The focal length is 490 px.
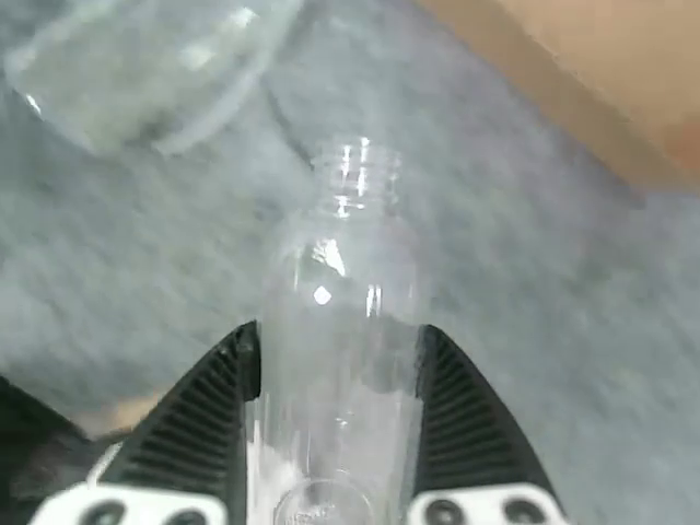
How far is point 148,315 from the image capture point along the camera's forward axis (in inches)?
8.62

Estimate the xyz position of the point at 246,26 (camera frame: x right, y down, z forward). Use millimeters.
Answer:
(-45, -94, 197)

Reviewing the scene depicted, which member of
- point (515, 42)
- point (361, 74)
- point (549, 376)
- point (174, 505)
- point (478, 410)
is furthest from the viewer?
point (549, 376)

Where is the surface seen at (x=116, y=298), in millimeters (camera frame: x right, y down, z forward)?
(-107, 15, 216)

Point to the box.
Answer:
[580,78]

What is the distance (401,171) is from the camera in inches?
8.40

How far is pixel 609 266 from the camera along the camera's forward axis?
22.8 centimetres

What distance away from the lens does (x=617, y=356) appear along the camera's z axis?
0.784 feet

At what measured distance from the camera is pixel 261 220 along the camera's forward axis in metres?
0.215

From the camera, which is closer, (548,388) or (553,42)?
(553,42)

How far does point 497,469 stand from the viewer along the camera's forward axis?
0.084m

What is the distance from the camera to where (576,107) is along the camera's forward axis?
0.188 meters

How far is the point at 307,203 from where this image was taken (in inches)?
8.44

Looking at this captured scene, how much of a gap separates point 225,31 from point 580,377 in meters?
0.222

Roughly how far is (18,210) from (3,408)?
3.36 inches

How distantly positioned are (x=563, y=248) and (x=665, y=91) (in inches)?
3.39

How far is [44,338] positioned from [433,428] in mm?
196

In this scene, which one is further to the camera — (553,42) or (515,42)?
(553,42)

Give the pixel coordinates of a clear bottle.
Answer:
[345, 296]
